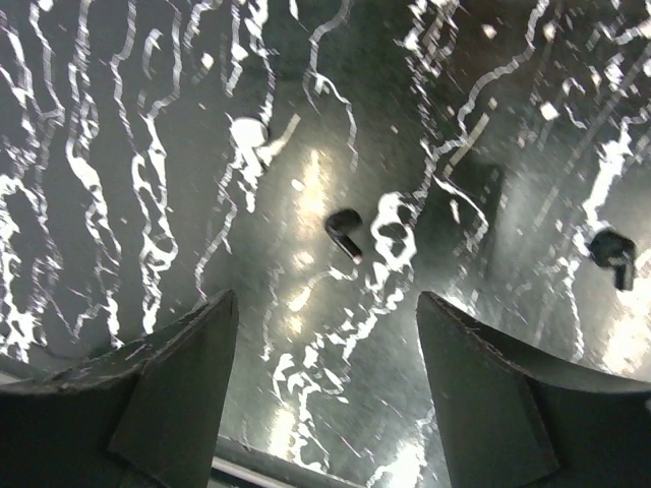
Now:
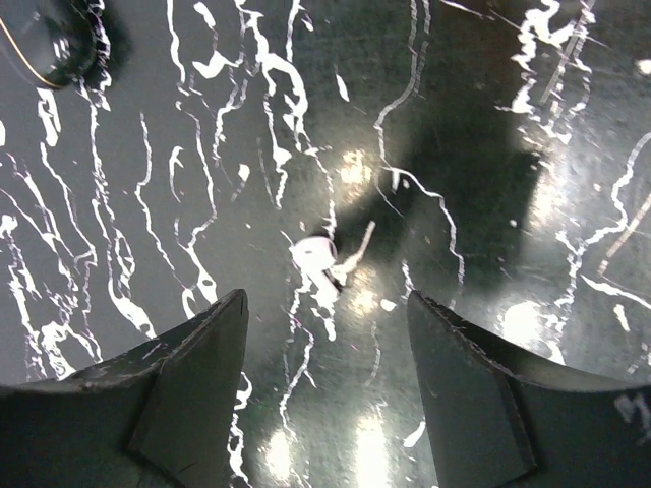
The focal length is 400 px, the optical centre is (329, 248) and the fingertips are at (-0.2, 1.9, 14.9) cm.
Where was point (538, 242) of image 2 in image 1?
[407, 146]
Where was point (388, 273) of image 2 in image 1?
[302, 160]
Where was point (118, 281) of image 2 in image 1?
[78, 142]
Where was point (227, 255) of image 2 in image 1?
[179, 129]
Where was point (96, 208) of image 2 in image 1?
[73, 73]
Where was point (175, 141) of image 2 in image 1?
[154, 25]
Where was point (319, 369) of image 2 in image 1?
[236, 237]
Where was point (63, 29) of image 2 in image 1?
out of view
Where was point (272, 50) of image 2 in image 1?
out of view
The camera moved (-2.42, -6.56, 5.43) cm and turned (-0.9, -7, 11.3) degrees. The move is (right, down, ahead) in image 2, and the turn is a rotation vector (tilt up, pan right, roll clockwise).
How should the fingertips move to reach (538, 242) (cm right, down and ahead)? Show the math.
Same point in image 1: (407, 146)
Lens distortion: small
Corrected for the turn = (407, 146) rotated by (0.9, 7, -11.3) degrees = (436, 118)
Disparity in y = 118 - 242 = -124 px
Pixels from centre = 118 - 248 = -130 px
Depth = (focal length × move down - pixels from centre × move ahead) / disparity = (400 × (-6.56) - (-130) × 5.43) / (-124) = (-2624 - (-705.9)) / (-124) = -1918.1 / (-124) = 15.5 cm
Right of the camera = (x - centre x) × depth / focal length = (538 - 329) × 15.5 / 400 = 8.1 cm
Down from the camera = (y - centre y) × depth / focal length = (242 - 248) × 15.5 / 400 = -0.2 cm
From the fingertips = (right, down, depth) - fingertips = (8.1, -0.2, 15.5) - (-0.2, 1.9, 14.9) = (8.3, -2.1, 0.6) cm
Between the fingers? no
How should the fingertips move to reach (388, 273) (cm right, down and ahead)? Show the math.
Same point in image 1: (302, 160)
Lens distortion: small
Corrected for the turn = (302, 160) rotated by (0.9, 7, -11.3) degrees = (333, 156)
Disparity in y = 156 - 273 = -117 px
Pixels from centre = 156 - 248 = -92 px
Depth = (focal length × move down - pixels from centre × move ahead) / disparity = (400 × (-6.56) - (-92) × 5.43) / (-117) = (-2624 - (-499.56)) / (-117) = -2124.44 / (-117) = 18.2 cm
Right of the camera = (x - centre x) × depth / focal length = (388 - 329) × 18.2 / 400 = 2.7 cm
Down from the camera = (y - centre y) × depth / focal length = (273 - 248) × 18.2 / 400 = 1.1 cm
From the fingertips = (right, down, depth) - fingertips = (2.7, 1.1, 18.2) - (-0.2, 1.9, 14.9) = (2.9, -0.8, 3.3) cm
Between the fingers? no
